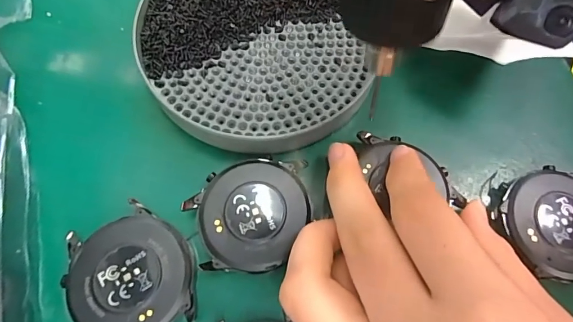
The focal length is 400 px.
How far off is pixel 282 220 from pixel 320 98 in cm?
5.9

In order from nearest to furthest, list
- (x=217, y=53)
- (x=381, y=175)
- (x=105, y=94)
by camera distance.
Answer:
(x=381, y=175) < (x=217, y=53) < (x=105, y=94)

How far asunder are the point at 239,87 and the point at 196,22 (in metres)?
0.04

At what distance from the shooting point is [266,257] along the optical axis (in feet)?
0.52

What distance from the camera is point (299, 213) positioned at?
0.17m

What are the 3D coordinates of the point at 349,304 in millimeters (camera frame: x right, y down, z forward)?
(19, 43, 127)

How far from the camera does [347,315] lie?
12.4 centimetres

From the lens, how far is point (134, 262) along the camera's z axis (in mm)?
156

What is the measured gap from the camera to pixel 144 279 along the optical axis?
0.506 feet

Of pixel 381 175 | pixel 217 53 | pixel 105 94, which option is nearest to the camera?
pixel 381 175

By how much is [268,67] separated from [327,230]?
0.08 m

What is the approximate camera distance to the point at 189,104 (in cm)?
18.2

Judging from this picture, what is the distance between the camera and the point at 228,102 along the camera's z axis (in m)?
0.18

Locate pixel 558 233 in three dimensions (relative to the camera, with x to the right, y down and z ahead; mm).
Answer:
(110, 29, 162)

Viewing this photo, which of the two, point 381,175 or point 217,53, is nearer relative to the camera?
point 381,175

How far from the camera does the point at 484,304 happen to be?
0.10 metres

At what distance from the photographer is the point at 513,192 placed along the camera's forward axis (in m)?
0.17

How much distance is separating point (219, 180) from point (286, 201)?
29 millimetres

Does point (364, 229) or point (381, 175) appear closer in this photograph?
point (364, 229)

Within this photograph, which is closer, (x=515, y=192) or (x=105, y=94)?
(x=515, y=192)

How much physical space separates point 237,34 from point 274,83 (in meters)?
0.03

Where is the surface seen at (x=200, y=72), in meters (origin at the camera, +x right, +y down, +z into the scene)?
(-0.040, -0.042, 0.187)

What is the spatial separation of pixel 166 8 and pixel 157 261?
116mm
